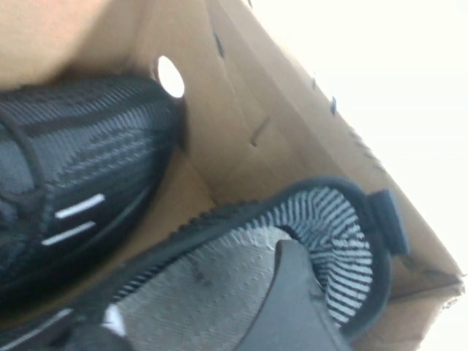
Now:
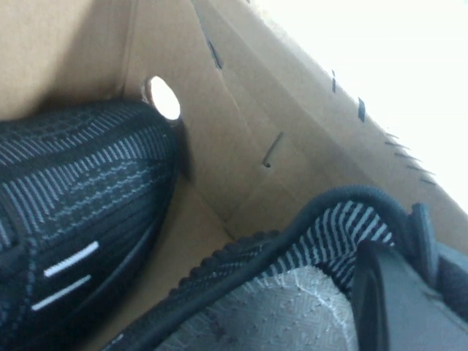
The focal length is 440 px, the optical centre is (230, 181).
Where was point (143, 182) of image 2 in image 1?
[146, 149]
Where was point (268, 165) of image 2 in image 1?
[255, 145]
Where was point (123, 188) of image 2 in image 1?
[128, 152]
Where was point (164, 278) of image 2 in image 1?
[155, 235]
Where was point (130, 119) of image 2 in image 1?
[139, 93]
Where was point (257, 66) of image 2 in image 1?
[252, 60]
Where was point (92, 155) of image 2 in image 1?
[105, 121]
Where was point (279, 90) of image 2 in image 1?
[269, 82]
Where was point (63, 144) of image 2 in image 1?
[82, 110]
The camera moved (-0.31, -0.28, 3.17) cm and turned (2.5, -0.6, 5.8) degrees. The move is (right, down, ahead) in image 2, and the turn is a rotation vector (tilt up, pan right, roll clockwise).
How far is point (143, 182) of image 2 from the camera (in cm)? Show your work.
In image 1: (146, 149)
Lens distortion: small
Corrected for the turn = (146, 149) rotated by (-2.5, 0.6, -5.8) degrees = (149, 177)
Parallax in x = 149 − 143 = 6 px, too small to triangulate
Depth ≈ 19.8 cm
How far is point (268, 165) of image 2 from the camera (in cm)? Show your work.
In image 1: (255, 145)
Lens distortion: small
Corrected for the turn = (255, 145) rotated by (-2.5, 0.6, -5.8) degrees = (257, 162)
Parallax in x = 257 − 268 = -11 px
Pixels from centre = 257 − 230 = 27 px
Depth = (focal length × move right − pixels from centre × move ahead) / parallax = (440 × (-0.31) − 27 × 3.17) / (-11) = (-136.4 − 85.59) / (-11) = -221.99 / (-11) = 20.2 cm
